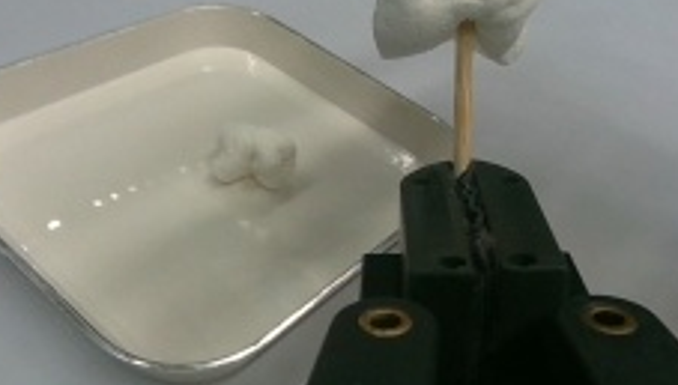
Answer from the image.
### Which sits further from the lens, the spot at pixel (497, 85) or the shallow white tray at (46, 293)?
Probably the spot at pixel (497, 85).

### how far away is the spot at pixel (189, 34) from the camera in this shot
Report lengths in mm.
I'd estimate 291 millimetres.

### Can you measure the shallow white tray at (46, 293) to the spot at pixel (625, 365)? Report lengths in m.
The distance is about 0.158 metres.

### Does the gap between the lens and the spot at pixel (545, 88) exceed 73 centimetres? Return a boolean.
false

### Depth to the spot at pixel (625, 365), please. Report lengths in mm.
Roughly 64 millimetres.

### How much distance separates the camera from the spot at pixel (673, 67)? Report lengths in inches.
Its depth is about 14.1 inches.

